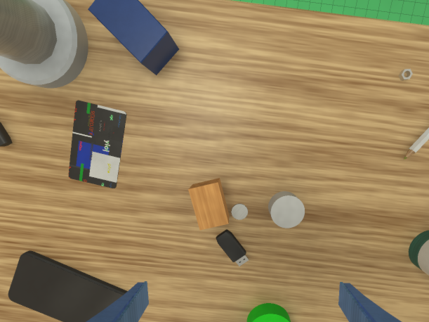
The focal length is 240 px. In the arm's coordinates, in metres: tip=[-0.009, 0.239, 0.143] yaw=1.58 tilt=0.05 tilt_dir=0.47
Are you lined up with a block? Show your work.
Block: pixel (209, 204)
Going straight down, the gripper lands at: (238, 207)
Error right in the picture ≈ -0.030 m
Error up in the picture ≈ 0.010 m
Picture right, in the arm's axes = (cos(yaw), sin(yaw)) = (cos(1.58), sin(1.58)) = (-0.009, 1.000)
Picture up, in the arm's axes = (-sin(yaw), cos(yaw)) = (-1.000, -0.009)
Move = error right * picture right + error up * picture up = -0.030 * (-0.009, 1.000) + 0.010 * (-1.000, -0.009) = (-0.010, -0.030) m
Goal = tip + move = (-0.009, 0.239) + (-0.010, -0.030) = (-0.019, 0.209) m
Distance to move = sqrt((-0.010)^2 + (-0.030)^2) = 0.032 m
Lined up (within 0.02 m)? 0.032 >= 0.02, so no
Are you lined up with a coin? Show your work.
Coin: pixel (239, 211)
Going straight down, the gripper lands at: (238, 207)
Error right in the picture ≈ 0.001 m
Error up in the picture ≈ -0.006 m
Picture right, in the arm's axes = (cos(yaw), sin(yaw)) = (cos(1.58), sin(1.58)) = (-0.009, 1.000)
Picture up, in the arm's axes = (-sin(yaw), cos(yaw)) = (-1.000, -0.009)
Move = error right * picture right + error up * picture up = 0.001 * (-0.009, 1.000) + (-0.006) * (-1.000, -0.009) = (0.006, 0.001) m
Goal = tip + move = (-0.009, 0.239) + (0.006, 0.001) = (-0.003, 0.240) m
Distance to move = sqrt(0.006^2 + 0.001^2) = 0.006 m
Lined up (within 0.02 m)? 0.006 < 0.02, so yes
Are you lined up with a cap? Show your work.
Cap: pixel (285, 209)
Going straight down, the gripper lands at: (238, 207)
Error right in the picture ≈ 0.050 m
Error up in the picture ≈ 0.002 m
Picture right, in the arm's axes = (cos(yaw), sin(yaw)) = (cos(1.58), sin(1.58)) = (-0.009, 1.000)
Picture up, in the arm's axes = (-sin(yaw), cos(yaw)) = (-1.000, -0.009)
Move = error right * picture right + error up * picture up = 0.050 * (-0.009, 1.000) + 0.002 * (-1.000, -0.009) = (-0.002, 0.050) m
Goal = tip + move = (-0.009, 0.239) + (-0.002, 0.050) = (-0.011, 0.289) m
Distance to move = sqrt((-0.002)^2 + 0.050^2) = 0.050 m
Lined up (within 0.02 m)? 0.050 >= 0.02, so no
